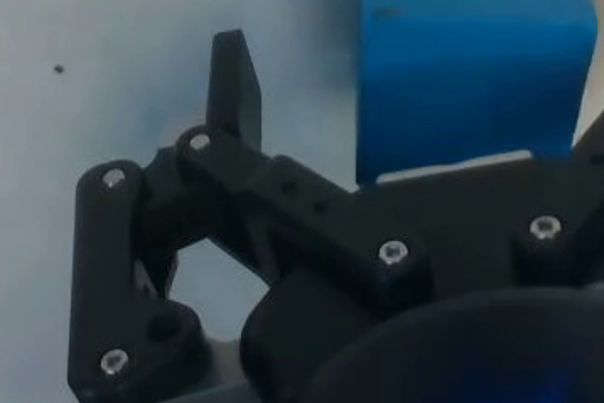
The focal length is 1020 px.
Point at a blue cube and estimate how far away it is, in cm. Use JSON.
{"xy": [473, 34], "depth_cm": 21.3}
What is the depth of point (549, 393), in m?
0.108
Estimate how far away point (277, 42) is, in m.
0.279
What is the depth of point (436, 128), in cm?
22.8
